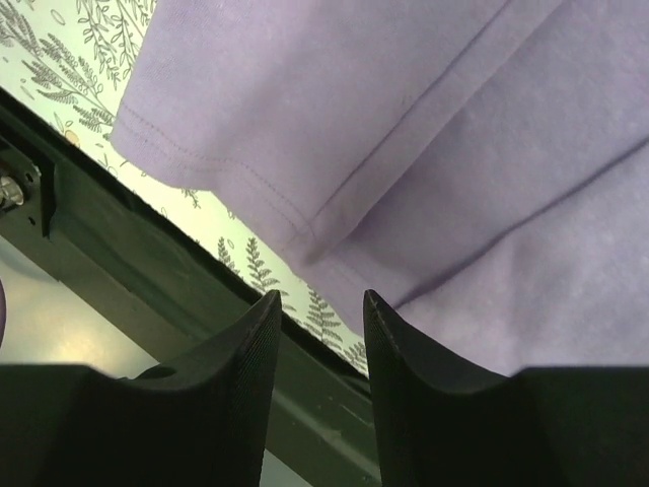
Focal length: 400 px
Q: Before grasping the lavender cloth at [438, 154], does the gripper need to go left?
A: No
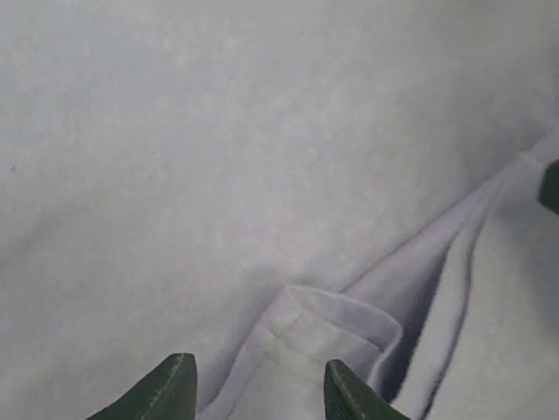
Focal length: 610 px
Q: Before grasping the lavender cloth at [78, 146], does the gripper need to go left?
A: Yes
